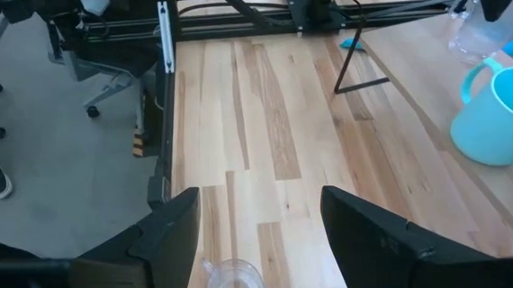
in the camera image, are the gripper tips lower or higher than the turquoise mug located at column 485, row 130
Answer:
Lower
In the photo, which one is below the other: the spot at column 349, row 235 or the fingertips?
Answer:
The spot at column 349, row 235
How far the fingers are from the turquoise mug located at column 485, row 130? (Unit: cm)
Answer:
About 34.7 centimeters
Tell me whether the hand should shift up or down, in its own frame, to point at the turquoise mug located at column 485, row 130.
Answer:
Down
